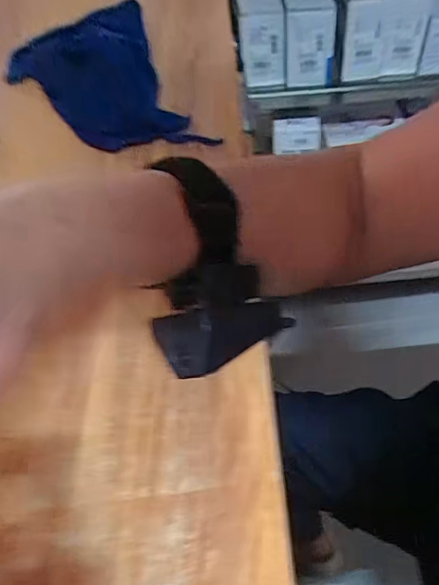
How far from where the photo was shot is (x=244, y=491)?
20.2 cm

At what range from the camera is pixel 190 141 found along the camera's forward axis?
382 mm

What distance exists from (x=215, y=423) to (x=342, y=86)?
784 mm

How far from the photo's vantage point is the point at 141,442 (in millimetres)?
227

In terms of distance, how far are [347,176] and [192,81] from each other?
199 mm

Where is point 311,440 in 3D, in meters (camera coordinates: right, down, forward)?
(0.110, 0.178, 0.494)

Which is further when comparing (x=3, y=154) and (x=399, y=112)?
(x=399, y=112)

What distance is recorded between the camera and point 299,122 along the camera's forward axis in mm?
913

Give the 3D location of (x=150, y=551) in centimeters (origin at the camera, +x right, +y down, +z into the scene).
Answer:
(-3.1, 12.1, 19.0)

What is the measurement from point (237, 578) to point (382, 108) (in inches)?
35.93

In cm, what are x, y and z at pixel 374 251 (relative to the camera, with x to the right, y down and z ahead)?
(10.1, -2.1, 29.1)

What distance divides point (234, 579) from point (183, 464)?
0.200ft

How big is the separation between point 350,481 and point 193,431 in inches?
13.19

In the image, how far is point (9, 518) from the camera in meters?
0.210

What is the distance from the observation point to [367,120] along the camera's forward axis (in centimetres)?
93.6

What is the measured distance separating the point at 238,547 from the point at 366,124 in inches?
35.80

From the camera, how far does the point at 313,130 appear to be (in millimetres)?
933

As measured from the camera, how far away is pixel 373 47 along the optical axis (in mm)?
818

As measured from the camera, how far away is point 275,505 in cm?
19.7
